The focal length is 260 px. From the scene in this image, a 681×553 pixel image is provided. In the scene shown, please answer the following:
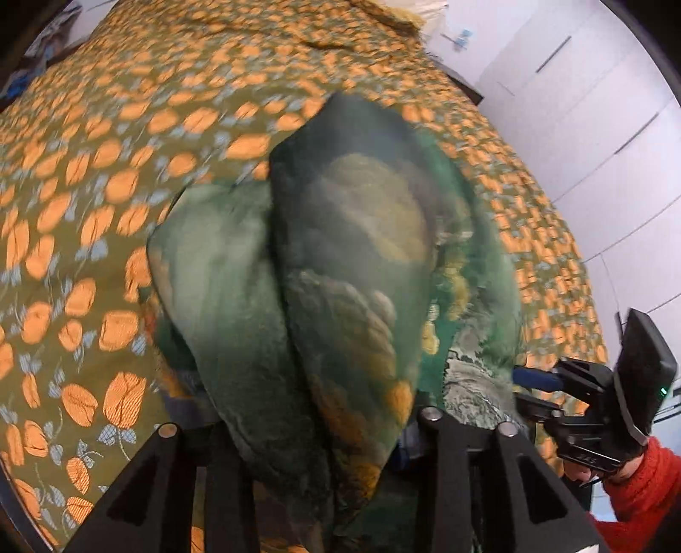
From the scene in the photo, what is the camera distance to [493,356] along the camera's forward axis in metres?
0.135

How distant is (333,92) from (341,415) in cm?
50.5

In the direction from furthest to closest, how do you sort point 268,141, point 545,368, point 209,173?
point 545,368
point 268,141
point 209,173

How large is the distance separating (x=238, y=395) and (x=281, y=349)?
0.070 ft

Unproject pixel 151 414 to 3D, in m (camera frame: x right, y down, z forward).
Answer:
(-0.129, 0.085, 0.134)

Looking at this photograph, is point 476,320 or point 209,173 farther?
point 209,173

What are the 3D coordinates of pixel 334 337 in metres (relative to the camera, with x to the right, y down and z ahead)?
(0.000, 0.013, 0.075)

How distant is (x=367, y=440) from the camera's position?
2.74 inches

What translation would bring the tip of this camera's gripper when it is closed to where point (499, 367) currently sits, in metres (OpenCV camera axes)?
(0.102, 0.011, 0.004)

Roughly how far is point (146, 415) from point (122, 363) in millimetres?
42

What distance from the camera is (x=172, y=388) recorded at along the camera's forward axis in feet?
0.487

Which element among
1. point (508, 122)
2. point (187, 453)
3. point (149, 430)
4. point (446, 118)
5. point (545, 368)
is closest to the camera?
point (187, 453)

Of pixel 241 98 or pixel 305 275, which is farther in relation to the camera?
pixel 241 98

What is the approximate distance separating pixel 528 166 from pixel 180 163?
6.085 feet

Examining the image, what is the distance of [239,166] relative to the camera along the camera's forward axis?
236 mm

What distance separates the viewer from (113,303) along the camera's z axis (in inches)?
5.85

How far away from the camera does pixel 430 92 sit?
58.9 cm

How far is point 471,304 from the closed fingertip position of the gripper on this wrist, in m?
0.086

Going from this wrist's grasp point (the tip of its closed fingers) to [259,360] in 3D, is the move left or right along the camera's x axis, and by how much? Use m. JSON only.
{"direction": "left", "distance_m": 0.024}

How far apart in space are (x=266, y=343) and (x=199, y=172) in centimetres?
22.3

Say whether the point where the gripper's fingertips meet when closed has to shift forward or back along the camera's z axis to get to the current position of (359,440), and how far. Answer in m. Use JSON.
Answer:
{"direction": "back", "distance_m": 0.061}

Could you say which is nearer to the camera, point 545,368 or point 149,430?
point 149,430

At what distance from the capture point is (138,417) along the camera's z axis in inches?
5.07

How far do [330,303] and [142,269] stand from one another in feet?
0.590

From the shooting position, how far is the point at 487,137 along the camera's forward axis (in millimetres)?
597

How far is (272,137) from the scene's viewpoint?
0.270 metres

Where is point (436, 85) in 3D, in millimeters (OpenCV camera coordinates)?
(367, -758, 673)
